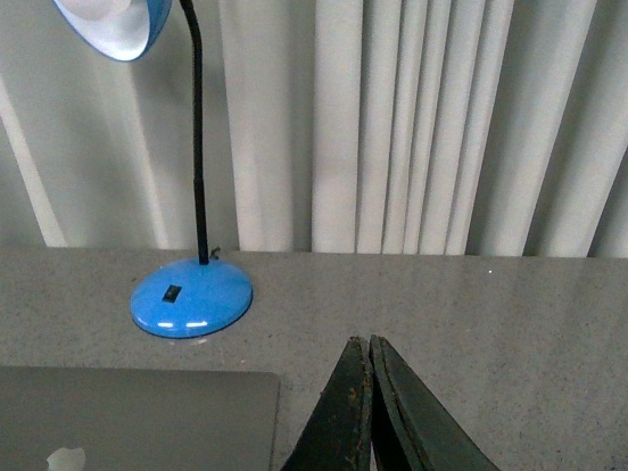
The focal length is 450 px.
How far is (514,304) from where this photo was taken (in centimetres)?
53.0

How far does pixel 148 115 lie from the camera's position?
0.543 meters

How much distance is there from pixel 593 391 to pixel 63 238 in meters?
0.669

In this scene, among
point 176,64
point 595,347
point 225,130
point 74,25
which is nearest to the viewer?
point 74,25

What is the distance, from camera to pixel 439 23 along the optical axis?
0.468 meters

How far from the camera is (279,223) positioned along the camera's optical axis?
620mm

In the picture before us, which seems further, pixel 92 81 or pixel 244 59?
pixel 92 81

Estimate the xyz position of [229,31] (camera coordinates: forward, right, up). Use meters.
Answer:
(0.490, -0.091, 0.219)

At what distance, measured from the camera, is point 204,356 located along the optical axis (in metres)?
0.454

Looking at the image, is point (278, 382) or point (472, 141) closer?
point (278, 382)

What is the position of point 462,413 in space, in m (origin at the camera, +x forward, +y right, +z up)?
(0.393, 0.131, -0.158)

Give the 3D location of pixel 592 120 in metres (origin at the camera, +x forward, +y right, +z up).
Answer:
(0.541, 0.334, 0.139)

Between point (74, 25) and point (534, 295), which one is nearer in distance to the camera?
point (74, 25)

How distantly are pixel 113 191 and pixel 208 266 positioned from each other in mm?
213

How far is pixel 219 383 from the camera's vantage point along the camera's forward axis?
411 millimetres

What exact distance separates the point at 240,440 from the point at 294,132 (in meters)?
0.363

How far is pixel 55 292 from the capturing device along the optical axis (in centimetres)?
54.9

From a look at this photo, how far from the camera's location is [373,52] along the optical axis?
19.15 inches

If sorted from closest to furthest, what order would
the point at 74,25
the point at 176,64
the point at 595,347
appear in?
the point at 74,25
the point at 595,347
the point at 176,64

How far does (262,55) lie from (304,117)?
0.097 metres

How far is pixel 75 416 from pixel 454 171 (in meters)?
0.478

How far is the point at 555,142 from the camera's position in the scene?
0.579m

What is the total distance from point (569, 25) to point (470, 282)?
30.3 cm
